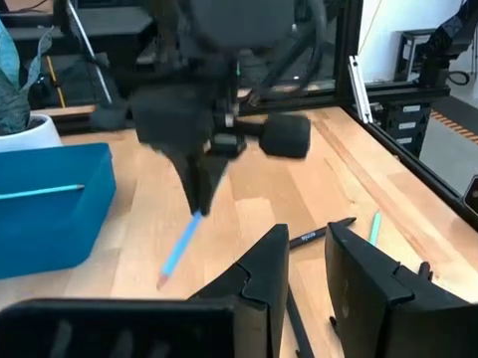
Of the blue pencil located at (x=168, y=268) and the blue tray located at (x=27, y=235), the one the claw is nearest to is the blue pencil.
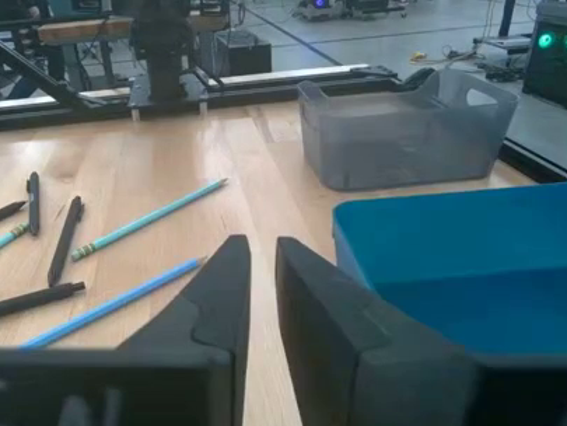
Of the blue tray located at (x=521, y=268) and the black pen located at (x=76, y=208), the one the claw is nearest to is the blue tray.
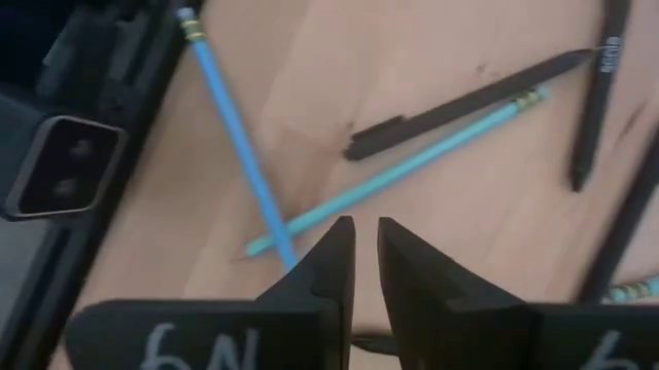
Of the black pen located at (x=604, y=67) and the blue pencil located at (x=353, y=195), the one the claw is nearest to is the blue pencil.
